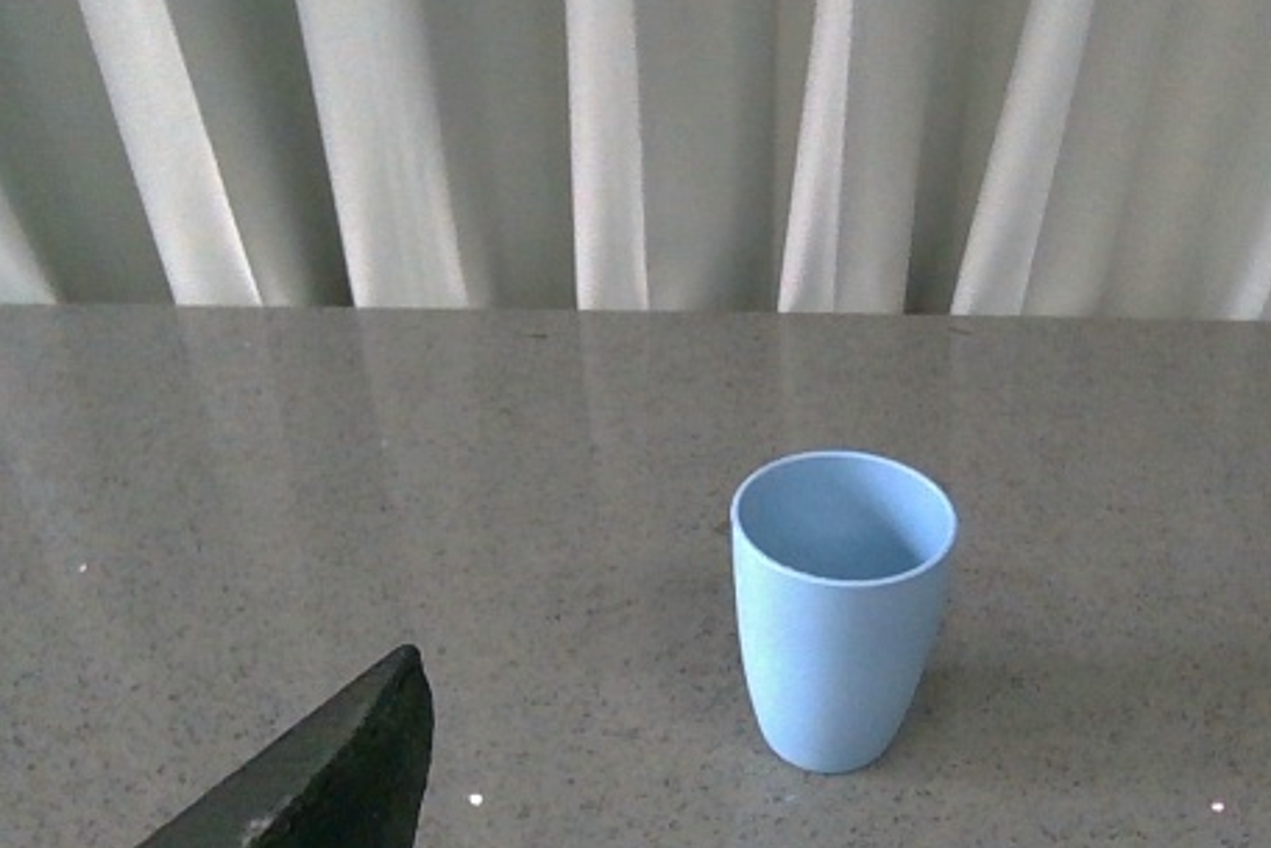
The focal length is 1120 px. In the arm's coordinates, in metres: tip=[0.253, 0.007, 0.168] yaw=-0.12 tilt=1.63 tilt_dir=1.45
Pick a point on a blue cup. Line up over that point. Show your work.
Blue cup: at (843, 603)
Going straight down, the gripper lands: below the picture
Offset right in the picture ≈ 0.015 m
Offset up in the picture ≈ 0.215 m
Picture right, in the arm's axes = (cos(yaw), sin(yaw)) = (cos(-0.12), sin(-0.12)) = (0.993, -0.120)
Picture up, in the arm's axes = (-sin(yaw), cos(yaw)) = (0.120, 0.993)
Move = offset right × picture right + offset up × picture up = 0.015 × (0.993, -0.120) + 0.215 × (0.120, 0.993) = (0.041, 0.212) m
New position = tip + move = (0.253, 0.007) + (0.041, 0.212) = (0.294, 0.219) m
Distance to move = √(0.041² + 0.212²) = 0.216 m
Lined up before the move (within 0.02 m)? 0.216 ≥ 0.02, so no
